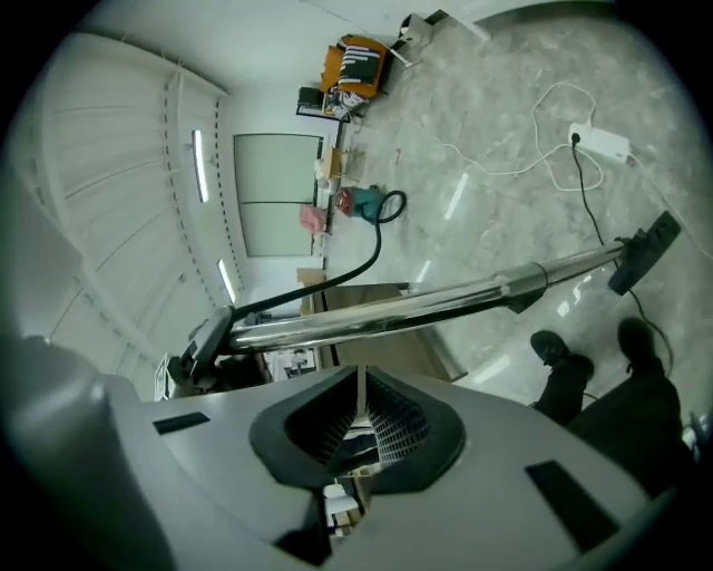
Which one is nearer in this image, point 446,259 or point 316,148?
point 446,259

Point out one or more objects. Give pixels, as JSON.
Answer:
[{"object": "metal tube", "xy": [423, 303]}]

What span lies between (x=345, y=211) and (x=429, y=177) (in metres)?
0.868

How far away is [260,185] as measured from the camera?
3.637m

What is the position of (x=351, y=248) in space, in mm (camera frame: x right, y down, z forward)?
(-120, -626, 2796)

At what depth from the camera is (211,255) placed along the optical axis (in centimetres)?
304.2

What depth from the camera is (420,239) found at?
3.748ft

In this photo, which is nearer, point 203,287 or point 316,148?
point 203,287

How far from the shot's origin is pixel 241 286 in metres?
4.964

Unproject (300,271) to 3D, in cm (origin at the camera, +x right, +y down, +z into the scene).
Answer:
(-196.5, -46.7, 551.5)

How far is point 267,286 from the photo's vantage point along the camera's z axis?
5.574 m

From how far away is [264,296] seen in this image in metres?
5.799

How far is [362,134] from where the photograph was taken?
2.049m

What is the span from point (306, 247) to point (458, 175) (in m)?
4.919

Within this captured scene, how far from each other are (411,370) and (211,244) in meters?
4.431

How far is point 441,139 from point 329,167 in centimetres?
176.7

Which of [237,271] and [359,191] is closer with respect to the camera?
[359,191]

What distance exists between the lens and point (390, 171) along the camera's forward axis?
56.84 inches
